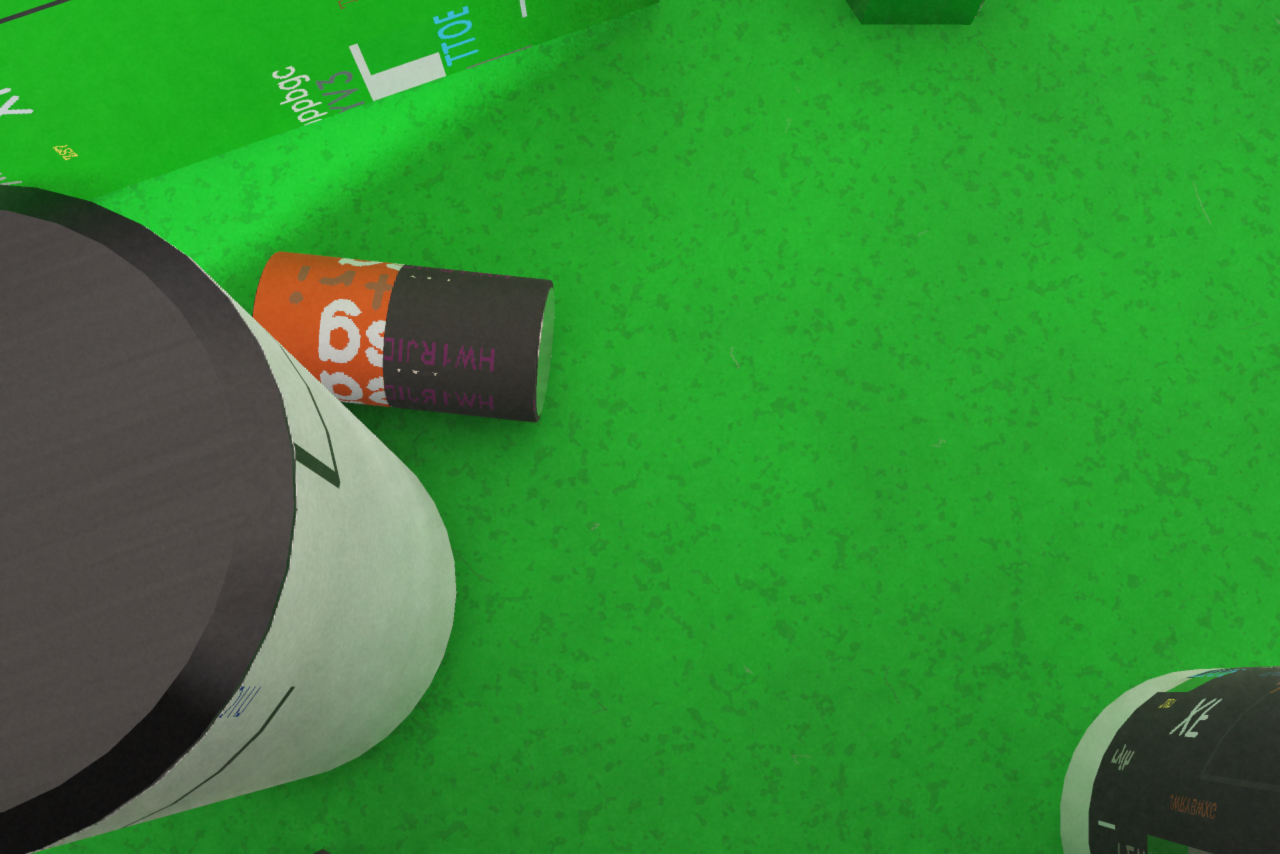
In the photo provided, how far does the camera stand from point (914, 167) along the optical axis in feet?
0.839

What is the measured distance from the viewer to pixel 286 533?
0.122 m

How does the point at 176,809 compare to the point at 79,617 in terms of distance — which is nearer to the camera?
the point at 79,617

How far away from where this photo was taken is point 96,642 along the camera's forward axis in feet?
0.382

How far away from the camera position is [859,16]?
26.0cm

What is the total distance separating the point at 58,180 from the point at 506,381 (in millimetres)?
96

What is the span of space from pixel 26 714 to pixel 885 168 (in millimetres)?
190

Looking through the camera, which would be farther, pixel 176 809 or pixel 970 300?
pixel 970 300

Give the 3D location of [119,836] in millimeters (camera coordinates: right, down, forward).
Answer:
(-93, 73, 230)

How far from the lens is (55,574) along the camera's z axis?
0.386ft

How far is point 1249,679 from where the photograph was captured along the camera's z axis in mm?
196

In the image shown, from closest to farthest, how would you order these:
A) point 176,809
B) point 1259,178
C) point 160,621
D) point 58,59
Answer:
point 160,621 → point 176,809 → point 58,59 → point 1259,178

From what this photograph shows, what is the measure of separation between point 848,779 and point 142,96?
17.4 cm

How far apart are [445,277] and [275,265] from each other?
3.0 cm

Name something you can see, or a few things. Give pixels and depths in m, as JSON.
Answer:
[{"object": "can", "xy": [185, 542], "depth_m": 0.118}]

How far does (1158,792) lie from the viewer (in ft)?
0.628

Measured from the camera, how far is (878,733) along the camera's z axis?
23.4 centimetres

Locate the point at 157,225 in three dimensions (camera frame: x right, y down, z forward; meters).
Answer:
(-0.094, -0.039, 0.253)
